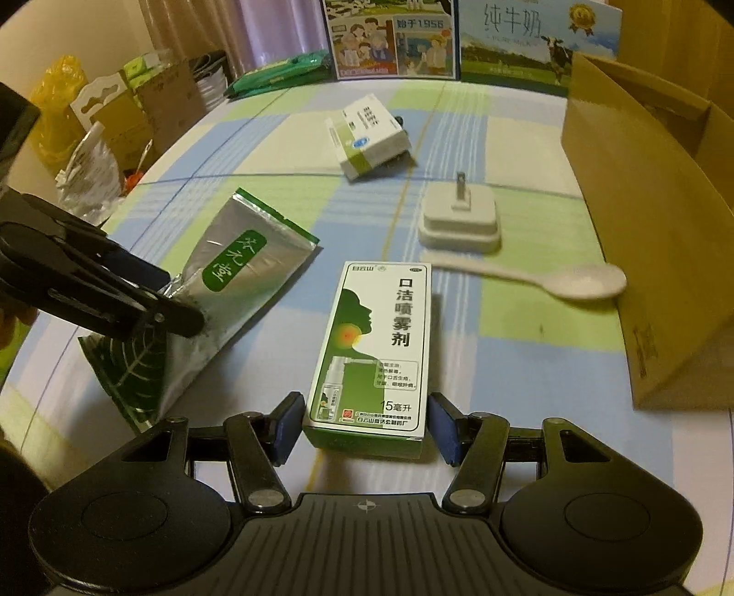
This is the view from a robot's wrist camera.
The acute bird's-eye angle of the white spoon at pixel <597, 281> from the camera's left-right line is 16 degrees.
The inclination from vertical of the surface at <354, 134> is 70 degrees.
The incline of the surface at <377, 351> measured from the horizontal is 4 degrees.
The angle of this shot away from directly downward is 38 degrees.
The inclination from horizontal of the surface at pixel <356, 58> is 89 degrees.
